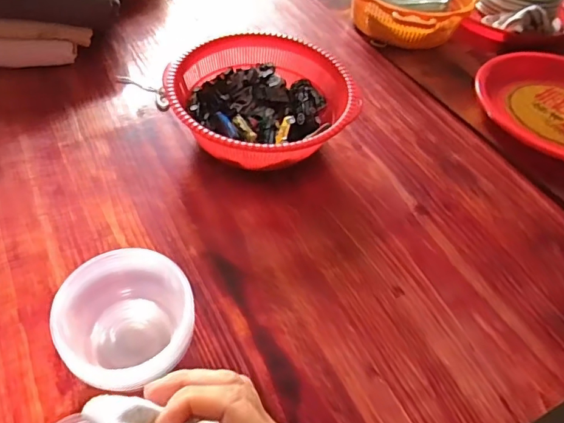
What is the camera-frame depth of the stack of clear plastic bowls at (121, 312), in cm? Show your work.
Opposite edges: (49, 320), (194, 320)
Real size across the view ≈ 13.0 cm
Size in pixels = 194 - 49 = 145 px
Focal length ≈ 490 px
Distance = focal length · real size / size in pixels = 490 · 13.0 / 145 = 43.9 cm
